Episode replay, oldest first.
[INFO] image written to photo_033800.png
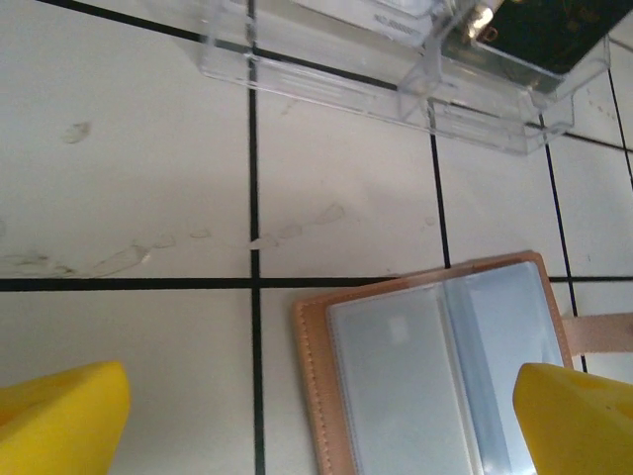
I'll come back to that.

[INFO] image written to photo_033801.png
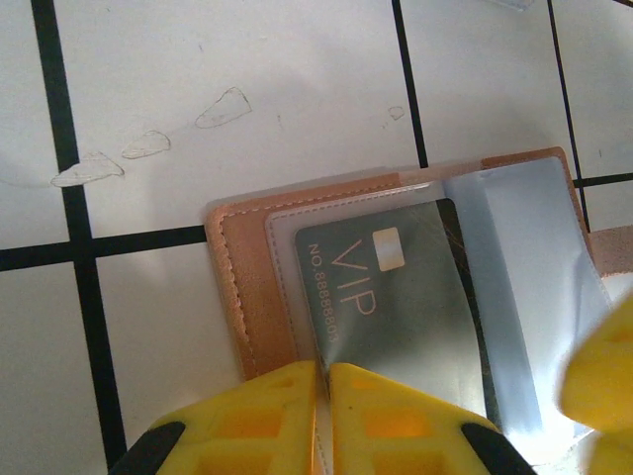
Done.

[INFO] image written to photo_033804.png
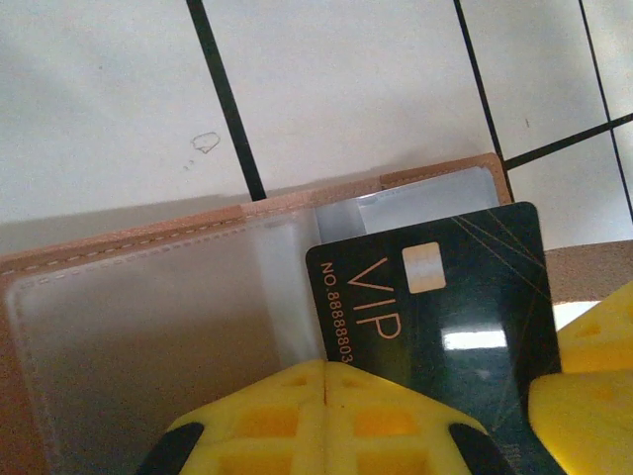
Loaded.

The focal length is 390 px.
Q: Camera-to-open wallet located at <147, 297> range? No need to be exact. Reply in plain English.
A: Close to 8 centimetres.
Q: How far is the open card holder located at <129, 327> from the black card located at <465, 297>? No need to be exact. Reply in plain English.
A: Just about 7 centimetres.
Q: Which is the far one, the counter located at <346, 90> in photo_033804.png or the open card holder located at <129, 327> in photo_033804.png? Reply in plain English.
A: The counter is the more distant one.
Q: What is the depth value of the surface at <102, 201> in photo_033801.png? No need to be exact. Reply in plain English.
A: Roughly 8 centimetres.
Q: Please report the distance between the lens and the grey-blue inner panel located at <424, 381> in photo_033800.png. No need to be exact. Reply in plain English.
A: 17 centimetres, roughly.
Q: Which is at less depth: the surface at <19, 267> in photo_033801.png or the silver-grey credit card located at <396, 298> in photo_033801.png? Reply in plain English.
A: Looks like the surface at <19, 267> in photo_033801.png.
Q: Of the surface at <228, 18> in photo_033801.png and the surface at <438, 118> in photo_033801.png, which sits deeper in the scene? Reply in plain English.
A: The surface at <438, 118> in photo_033801.png is farther.
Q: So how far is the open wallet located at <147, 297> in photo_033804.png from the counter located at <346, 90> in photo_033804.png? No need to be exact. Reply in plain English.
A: My estimate is 8 centimetres.
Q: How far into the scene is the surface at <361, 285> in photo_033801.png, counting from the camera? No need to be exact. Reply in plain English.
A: The camera is 10 centimetres from the surface at <361, 285> in photo_033801.png.
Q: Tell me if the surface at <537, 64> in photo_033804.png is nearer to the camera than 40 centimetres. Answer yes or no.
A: yes
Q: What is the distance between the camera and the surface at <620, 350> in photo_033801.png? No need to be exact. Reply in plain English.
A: The surface at <620, 350> in photo_033801.png sits about 8 centimetres away.
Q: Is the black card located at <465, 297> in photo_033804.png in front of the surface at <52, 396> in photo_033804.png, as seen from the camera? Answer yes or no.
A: no
